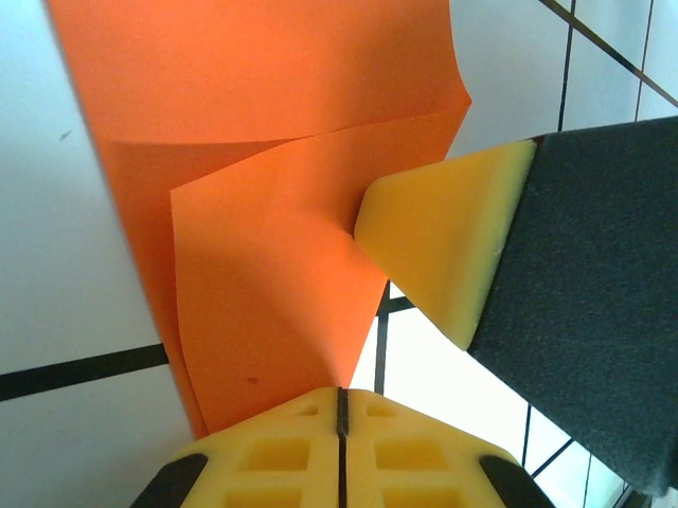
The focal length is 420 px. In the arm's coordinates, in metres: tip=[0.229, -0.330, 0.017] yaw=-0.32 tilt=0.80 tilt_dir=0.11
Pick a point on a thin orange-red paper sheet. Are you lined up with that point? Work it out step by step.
Thin orange-red paper sheet: pixel (192, 87)
Going straight down, the gripper lands at: (320, 396)
Error right in the picture ≈ -0.028 m
Error up in the picture ≈ 0.066 m
Picture right, in the arm's axes = (cos(yaw), sin(yaw)) = (cos(-0.32), sin(-0.32)) = (0.949, -0.315)
Picture up, in the arm's axes = (-sin(yaw), cos(yaw)) = (0.315, 0.949)
Move = error right × picture right + error up × picture up = -0.028 × (0.949, -0.315) + 0.066 × (0.315, 0.949) = (-0.006, 0.071) m
Goal = tip + move = (0.229, -0.330) + (-0.006, 0.071) = (0.223, -0.259) m
Distance to move = √((-0.006)² + 0.071²) = 0.071 m
Lined up (within 0.02 m)? 0.071 ≥ 0.02, so no
